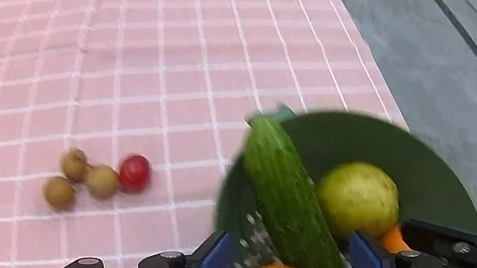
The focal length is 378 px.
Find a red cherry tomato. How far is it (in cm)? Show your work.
Position in the image: (134, 173)
Opposite edges: (134, 153), (134, 194)
Apparent size = 194 - 153 = 41 px
Real size ≈ 3.2 cm
Distance from the camera = focal length × real size / apparent size = 378 × 3.2 / 41 = 29.5 cm
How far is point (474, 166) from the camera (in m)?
0.962
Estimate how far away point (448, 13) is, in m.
1.432
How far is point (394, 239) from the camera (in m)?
0.278
